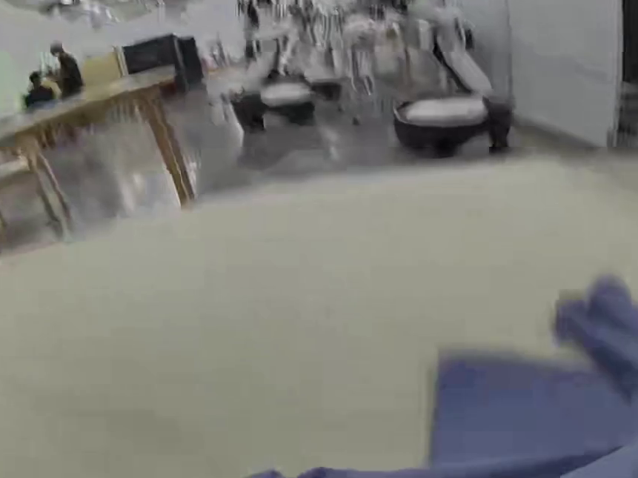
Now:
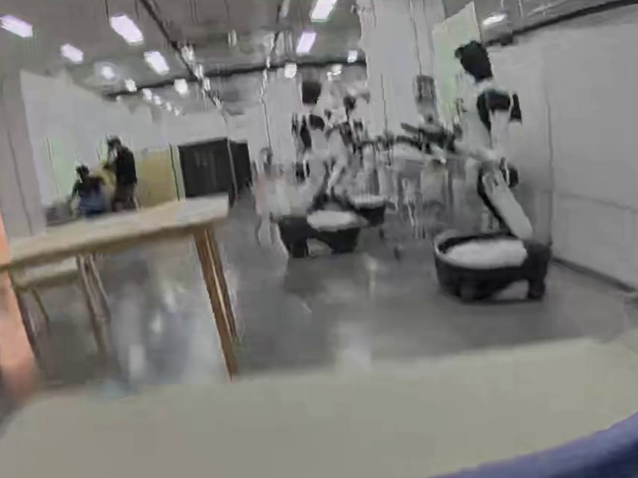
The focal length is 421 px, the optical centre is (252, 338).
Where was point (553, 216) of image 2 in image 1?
[513, 80]
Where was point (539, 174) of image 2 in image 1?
[496, 40]
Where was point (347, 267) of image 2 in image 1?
[305, 139]
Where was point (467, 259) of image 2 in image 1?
[427, 115]
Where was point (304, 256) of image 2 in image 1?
[261, 130]
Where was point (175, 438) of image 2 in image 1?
[133, 259]
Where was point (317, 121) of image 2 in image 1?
[264, 0]
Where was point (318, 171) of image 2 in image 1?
[268, 48]
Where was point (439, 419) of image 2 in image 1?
[399, 211]
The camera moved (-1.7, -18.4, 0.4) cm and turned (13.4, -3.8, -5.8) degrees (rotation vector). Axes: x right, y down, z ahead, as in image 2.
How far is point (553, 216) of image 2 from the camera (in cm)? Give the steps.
Match in image 1: (513, 80)
Lens distortion: too large to triangulate
Depth by eye ~ 264.5 cm
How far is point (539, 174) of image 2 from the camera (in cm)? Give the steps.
Match in image 1: (496, 40)
Lens distortion: too large to triangulate
Depth by eye ~ 267.7 cm
